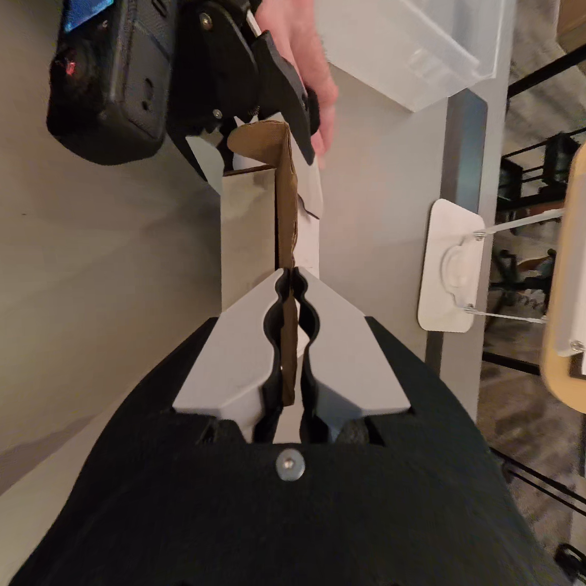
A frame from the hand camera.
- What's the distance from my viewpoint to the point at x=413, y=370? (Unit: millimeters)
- 74 mm.
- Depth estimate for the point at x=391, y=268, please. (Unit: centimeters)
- 38 cm.
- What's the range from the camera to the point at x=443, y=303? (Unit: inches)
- 17 in.
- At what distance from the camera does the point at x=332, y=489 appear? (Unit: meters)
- 0.05 m.
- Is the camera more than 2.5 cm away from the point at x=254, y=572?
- Yes.
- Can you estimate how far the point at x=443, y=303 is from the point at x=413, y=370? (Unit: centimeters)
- 44 cm.
